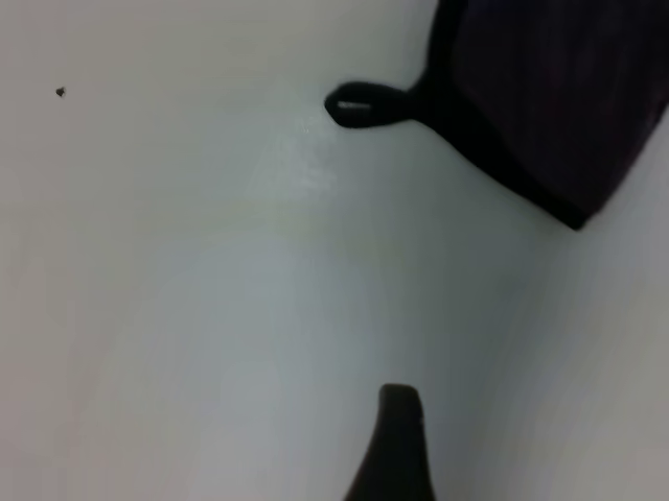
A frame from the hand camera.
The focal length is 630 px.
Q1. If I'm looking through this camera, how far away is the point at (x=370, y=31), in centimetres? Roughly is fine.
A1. Approximately 30 centimetres

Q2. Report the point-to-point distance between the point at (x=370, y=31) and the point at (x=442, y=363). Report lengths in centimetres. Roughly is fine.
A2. Approximately 17 centimetres

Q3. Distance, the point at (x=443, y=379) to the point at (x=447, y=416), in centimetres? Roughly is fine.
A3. Approximately 2 centimetres

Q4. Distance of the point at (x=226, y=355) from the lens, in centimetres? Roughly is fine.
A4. Approximately 33 centimetres

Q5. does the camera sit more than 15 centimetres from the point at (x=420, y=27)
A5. Yes

